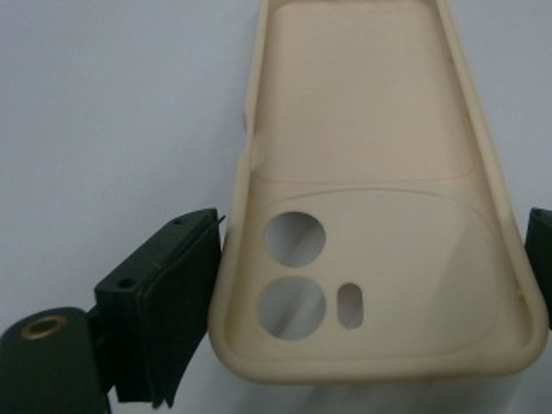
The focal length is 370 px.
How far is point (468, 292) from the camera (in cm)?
8.6
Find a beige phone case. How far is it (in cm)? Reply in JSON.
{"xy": [368, 157], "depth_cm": 11.0}
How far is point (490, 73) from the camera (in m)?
0.152
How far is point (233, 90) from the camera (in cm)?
15.9
